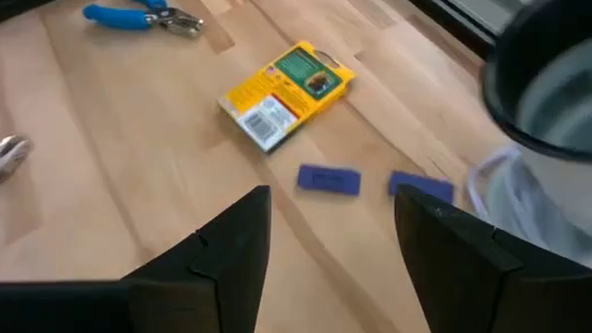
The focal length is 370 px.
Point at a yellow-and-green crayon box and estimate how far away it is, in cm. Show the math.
Location: (286, 94)
Edge pixels: (241, 128), (332, 57)
Apparent span = √((332 - 241)² + (128 - 57)²) = 115 px
Physical span ≈ 11.2 cm
Distance = focal length × physical span / apparent span = 370 × 11.2 / 115 = 36.0 cm
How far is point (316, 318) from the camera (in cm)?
25.3
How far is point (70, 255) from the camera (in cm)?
28.4
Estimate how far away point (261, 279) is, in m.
0.092
